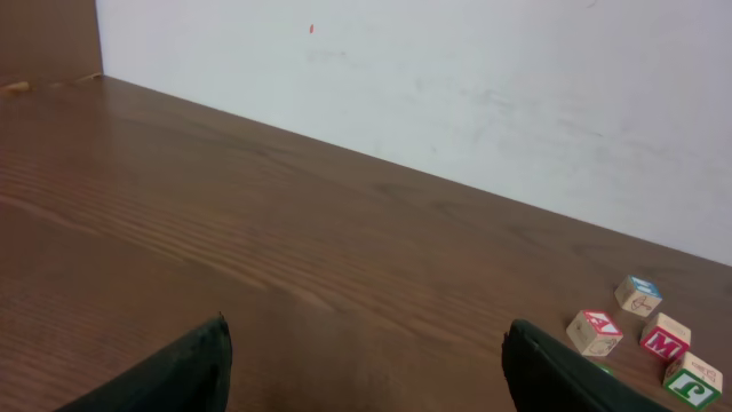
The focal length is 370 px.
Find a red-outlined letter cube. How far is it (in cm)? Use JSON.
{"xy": [667, 335], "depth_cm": 36.1}
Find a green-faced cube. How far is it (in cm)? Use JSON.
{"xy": [692, 379], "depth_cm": 32.3}
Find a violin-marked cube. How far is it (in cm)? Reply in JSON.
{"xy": [593, 331], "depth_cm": 34.1}
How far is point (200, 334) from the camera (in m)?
0.082
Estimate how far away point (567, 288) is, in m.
0.436
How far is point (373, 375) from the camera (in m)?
0.280
